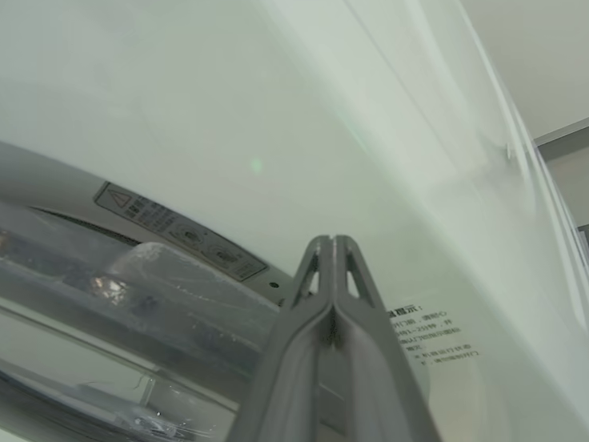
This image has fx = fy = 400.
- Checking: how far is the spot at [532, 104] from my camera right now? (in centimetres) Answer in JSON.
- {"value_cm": 67.7}
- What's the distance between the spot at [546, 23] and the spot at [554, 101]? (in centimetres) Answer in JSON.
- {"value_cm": 13.6}
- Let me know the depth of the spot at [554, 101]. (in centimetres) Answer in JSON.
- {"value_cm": 66.0}
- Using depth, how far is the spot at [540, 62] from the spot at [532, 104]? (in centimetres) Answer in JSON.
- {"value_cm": 7.5}
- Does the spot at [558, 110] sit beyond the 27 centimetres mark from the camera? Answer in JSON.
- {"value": true}
